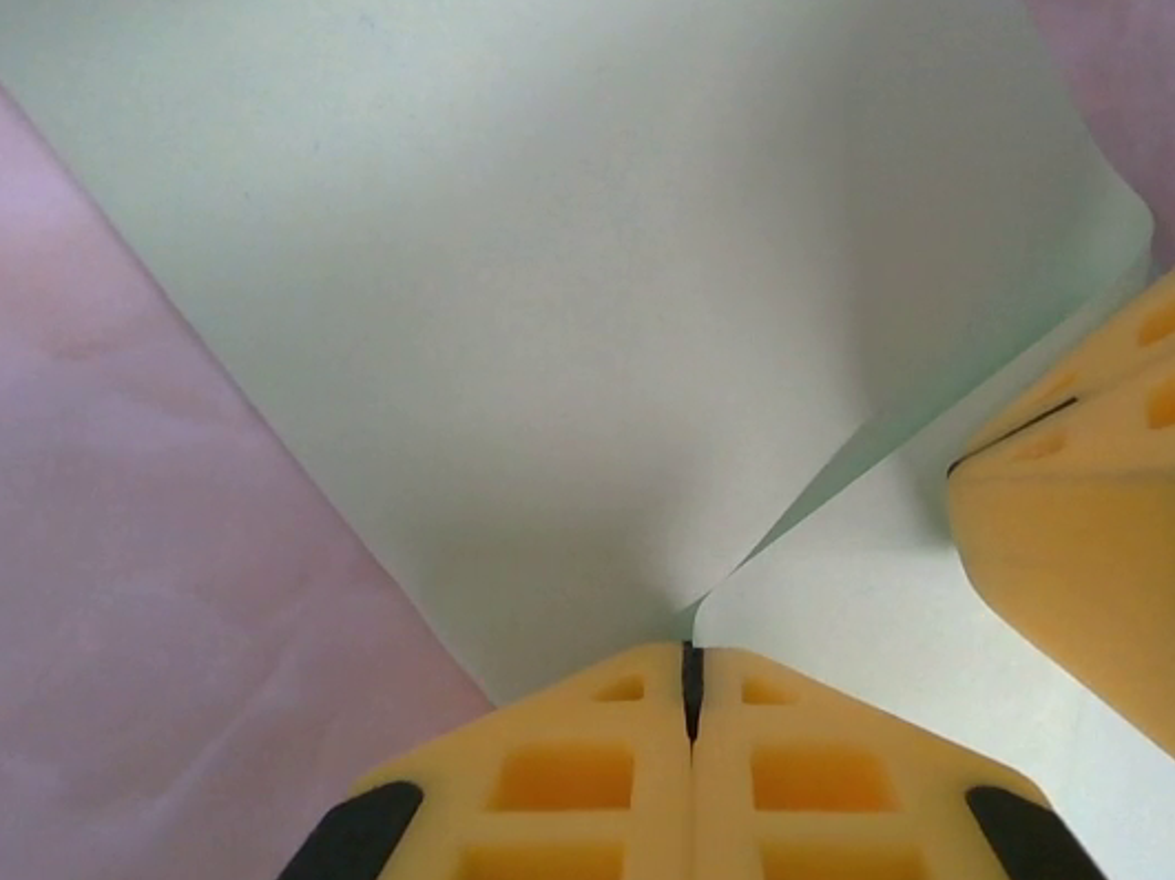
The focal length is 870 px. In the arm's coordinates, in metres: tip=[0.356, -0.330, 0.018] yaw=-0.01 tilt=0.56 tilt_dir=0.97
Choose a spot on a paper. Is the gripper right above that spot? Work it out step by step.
Paper: at (861, 600)
Spot straight below the gripper: (684, 684)
Error right in the picture ≈ 0.022 m
Error up in the picture ≈ 0.007 m
Picture right, in the arm's axes = (cos(yaw), sin(yaw)) = (cos(-0.01), sin(-0.01)) = (1.000, -0.010)
Picture up, in the arm's axes = (-sin(yaw), cos(yaw)) = (0.010, 1.000)
Move = error right * picture right + error up * picture up = 0.022 * (1.000, -0.010) + 0.007 * (0.010, 1.000) = (0.022, 0.007) m
Target = tip + move = (0.356, -0.330) + (0.022, 0.007) = (0.378, -0.323) m
Distance to move = sqrt(0.022^2 + 0.007^2) = 0.023 m
Lined up (within 0.02 m)? 0.023 >= 0.02, so no
